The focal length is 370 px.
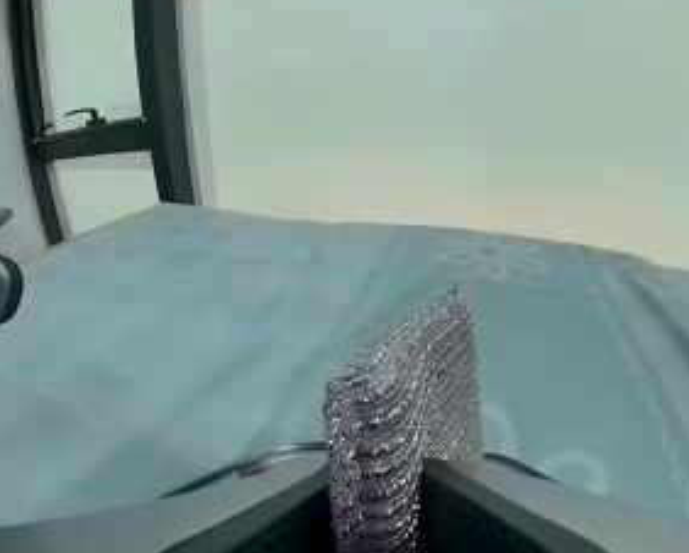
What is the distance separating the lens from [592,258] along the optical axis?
17.46 inches

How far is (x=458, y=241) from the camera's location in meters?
0.515

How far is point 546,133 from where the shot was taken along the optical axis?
0.712m

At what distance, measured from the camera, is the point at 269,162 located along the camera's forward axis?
3.394 ft

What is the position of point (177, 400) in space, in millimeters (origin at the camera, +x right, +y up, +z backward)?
(-122, -88, -252)

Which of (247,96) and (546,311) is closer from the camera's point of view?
(546,311)

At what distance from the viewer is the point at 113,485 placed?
18.5cm

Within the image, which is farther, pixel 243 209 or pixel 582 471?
pixel 243 209

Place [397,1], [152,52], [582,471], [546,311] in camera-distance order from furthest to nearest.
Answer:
[152,52] > [397,1] > [546,311] > [582,471]

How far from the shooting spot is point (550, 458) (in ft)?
0.611

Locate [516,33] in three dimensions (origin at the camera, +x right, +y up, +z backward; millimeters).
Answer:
(355, 522, -649)

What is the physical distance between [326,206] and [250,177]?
26.2cm

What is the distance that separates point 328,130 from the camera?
3.026ft

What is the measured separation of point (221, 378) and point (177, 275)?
22.7 centimetres

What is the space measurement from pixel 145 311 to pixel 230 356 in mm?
140

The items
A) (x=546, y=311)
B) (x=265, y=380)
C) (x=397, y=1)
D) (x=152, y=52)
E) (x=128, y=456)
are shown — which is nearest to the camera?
(x=128, y=456)

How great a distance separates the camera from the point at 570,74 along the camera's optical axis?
639 mm

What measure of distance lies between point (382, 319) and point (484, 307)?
105 millimetres

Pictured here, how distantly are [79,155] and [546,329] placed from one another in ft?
5.674

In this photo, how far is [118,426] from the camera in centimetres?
22.7

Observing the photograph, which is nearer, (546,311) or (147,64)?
(546,311)

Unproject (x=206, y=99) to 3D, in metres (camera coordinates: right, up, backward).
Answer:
(-0.423, 0.530, -1.032)

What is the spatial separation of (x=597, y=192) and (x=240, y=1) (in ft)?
3.389
